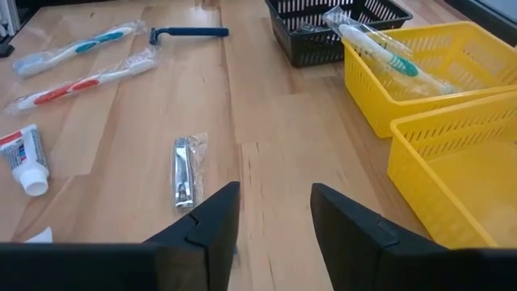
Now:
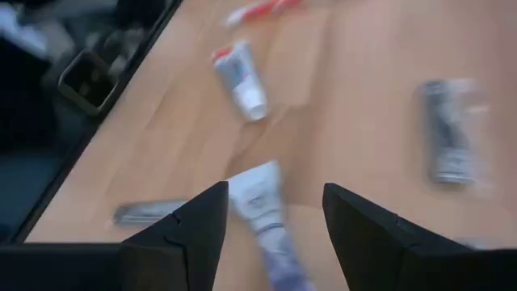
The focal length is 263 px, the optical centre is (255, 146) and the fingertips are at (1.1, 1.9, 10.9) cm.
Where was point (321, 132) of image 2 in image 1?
[101, 193]
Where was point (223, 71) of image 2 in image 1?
[6, 156]
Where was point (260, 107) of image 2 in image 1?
[40, 183]
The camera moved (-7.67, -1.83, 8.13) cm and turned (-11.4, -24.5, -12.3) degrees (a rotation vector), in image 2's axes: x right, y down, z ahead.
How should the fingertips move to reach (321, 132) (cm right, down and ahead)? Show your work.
Match in image 1: (101, 193)
Lens distortion: small
Corrected for the turn = (101, 193) rotated by (11.4, 24.5, 12.3) degrees = (228, 119)
Disparity in x = 228 - 321 = -93 px
Pixels from centre = 228 - 255 = -27 px
Depth = (focal length * move right - pixels from centre * move ahead) / disparity = (263 * (-7.67) - (-27) * 8.13) / (-93) = (-2017.21 - (-219.51)) / (-93) = -1797.7 / (-93) = 19.3 cm
Right of the camera = (x - centre x) * depth / focal length = (321 - 255) * 19.3 / 263 = 4.8 cm
Down from the camera = (y - centre y) * depth / focal length = (132 - 146) * 19.3 / 263 = -1.0 cm
Offset = (right, down, depth) - fingertips = (4.8, -1.0, 19.3) - (1.1, 1.9, 10.9) = (3.7, -2.9, 8.4) cm
Between the fingers? no
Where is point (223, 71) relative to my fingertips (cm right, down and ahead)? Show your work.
Match in image 1: (6, 156)
Lens distortion: small
Corrected for the turn = (6, 156) rotated by (11.4, 24.5, 12.3) degrees = (168, 75)
Disparity in x = 168 - 223 = -55 px
Pixels from centre = 168 - 255 = -87 px
Depth = (focal length * move right - pixels from centre * move ahead) / disparity = (263 * (-7.67) - (-87) * 8.13) / (-55) = (-2017.21 - (-707.31)) / (-55) = -1309.9 / (-55) = 23.8 cm
Right of the camera = (x - centre x) * depth / focal length = (223 - 255) * 23.8 / 263 = -2.9 cm
Down from the camera = (y - centre y) * depth / focal length = (71 - 146) * 23.8 / 263 = -6.8 cm
Offset = (right, down, depth) - fingertips = (-2.9, -6.8, 23.8) - (1.1, 1.9, 10.9) = (-4.0, -8.7, 12.9) cm
Between the fingers? no
